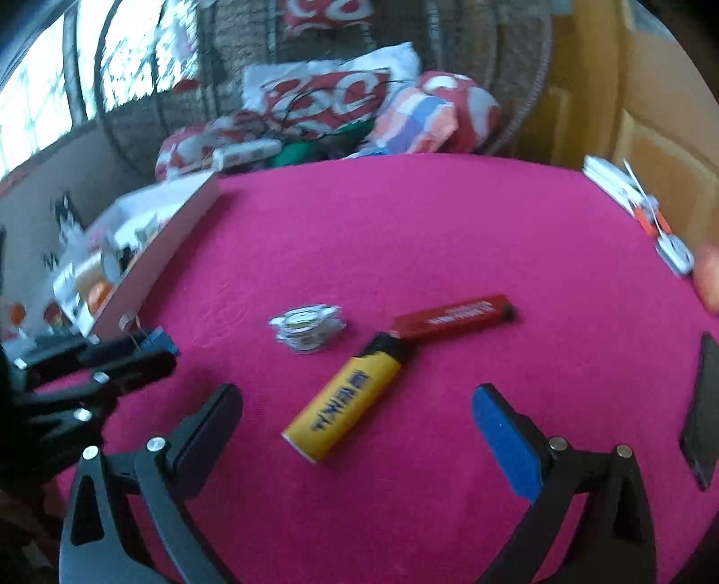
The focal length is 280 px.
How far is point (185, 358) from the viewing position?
0.17 metres

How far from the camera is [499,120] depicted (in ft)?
1.13

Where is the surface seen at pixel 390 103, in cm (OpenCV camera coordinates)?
(7.7, -45.8, 51.0)

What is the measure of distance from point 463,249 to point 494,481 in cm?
17.4

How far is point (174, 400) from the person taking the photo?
0.15 metres

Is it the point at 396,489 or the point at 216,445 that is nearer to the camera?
the point at 216,445

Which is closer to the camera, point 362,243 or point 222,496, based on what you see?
point 222,496

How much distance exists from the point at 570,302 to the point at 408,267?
13.3cm

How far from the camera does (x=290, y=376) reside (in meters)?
0.15

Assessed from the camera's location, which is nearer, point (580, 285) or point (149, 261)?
point (580, 285)

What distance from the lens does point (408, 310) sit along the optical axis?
0.18m

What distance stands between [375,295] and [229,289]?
11.9 centimetres

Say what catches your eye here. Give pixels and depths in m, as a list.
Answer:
- yellow lighter (344, 402): 0.128 m

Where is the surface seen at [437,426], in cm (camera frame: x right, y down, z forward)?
(4.1, 6.2, 12.6)

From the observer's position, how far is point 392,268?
0.678 feet

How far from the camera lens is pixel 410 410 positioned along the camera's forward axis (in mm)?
134

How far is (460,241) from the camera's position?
0.22m

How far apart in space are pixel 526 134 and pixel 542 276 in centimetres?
60.6
